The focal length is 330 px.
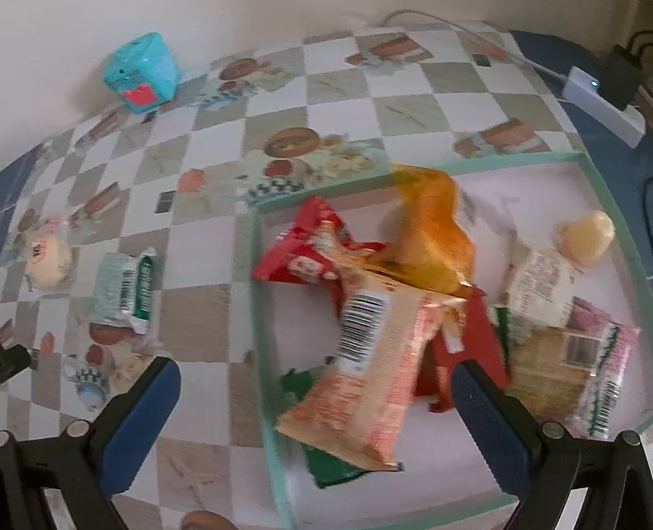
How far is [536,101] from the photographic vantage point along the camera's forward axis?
27.3cm

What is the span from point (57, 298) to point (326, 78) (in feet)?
1.29

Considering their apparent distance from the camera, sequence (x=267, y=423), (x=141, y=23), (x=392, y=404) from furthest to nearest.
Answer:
1. (x=141, y=23)
2. (x=267, y=423)
3. (x=392, y=404)

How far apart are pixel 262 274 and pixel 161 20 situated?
0.40 m

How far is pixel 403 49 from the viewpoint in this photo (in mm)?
327

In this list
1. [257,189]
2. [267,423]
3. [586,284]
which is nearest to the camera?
[267,423]

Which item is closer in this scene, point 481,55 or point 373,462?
point 373,462

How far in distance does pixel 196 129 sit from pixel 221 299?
0.21 metres

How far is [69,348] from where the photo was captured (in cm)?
24.5

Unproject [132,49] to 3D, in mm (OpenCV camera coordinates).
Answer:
(-244, -276, 293)

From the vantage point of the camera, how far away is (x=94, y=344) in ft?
0.80

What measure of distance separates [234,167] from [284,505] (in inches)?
11.02

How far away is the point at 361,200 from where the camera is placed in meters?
0.24

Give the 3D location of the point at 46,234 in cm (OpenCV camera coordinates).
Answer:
(-30.3, -3.3, 25.6)

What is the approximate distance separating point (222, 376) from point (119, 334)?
0.11 m

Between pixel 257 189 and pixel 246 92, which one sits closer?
pixel 257 189

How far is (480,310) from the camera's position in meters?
0.18

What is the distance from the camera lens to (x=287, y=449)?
189mm

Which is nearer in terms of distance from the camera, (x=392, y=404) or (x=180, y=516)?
(x=392, y=404)

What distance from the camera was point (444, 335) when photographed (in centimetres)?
17.9

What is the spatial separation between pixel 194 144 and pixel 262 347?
0.24 m

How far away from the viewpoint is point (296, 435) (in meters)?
0.15

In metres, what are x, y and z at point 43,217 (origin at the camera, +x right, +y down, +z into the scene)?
(-0.402, -0.068, 0.331)
